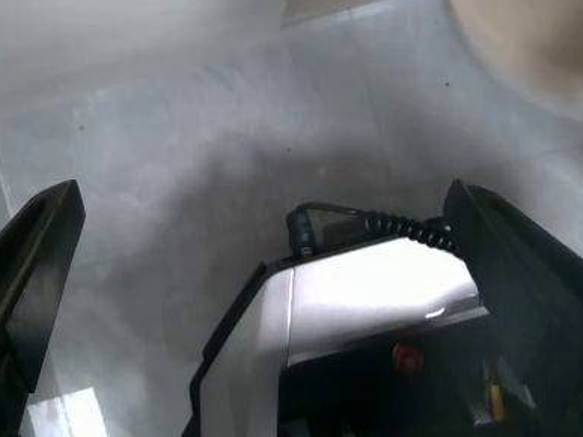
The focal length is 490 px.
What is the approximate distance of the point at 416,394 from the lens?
521 mm

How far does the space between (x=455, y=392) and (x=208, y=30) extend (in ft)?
1.496

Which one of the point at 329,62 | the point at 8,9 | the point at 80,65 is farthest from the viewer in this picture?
the point at 329,62

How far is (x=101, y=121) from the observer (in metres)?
0.672

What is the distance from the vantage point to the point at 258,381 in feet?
1.605

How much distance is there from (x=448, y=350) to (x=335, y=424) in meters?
0.144

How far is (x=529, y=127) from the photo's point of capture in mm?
733

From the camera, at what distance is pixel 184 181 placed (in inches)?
27.39

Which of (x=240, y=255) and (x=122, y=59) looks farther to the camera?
(x=240, y=255)

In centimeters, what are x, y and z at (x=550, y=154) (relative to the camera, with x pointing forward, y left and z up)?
(74.0, -36.4, 9.1)

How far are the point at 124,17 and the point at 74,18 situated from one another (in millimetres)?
44

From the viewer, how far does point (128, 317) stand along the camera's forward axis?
0.712 metres

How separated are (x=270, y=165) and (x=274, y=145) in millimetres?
29

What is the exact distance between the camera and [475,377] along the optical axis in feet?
1.761

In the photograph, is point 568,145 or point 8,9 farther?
point 568,145

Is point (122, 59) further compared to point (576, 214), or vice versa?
point (576, 214)

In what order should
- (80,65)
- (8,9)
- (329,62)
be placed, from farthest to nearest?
(329,62) → (80,65) → (8,9)

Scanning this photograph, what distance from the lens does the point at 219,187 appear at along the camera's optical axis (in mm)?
702

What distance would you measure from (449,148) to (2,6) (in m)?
0.597

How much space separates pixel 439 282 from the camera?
0.495m

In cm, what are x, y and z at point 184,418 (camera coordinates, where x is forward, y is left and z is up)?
(74.4, 16.8, -31.1)

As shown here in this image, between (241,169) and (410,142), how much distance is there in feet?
0.798

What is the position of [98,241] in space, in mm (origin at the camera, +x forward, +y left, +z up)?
(692, 285, -34)
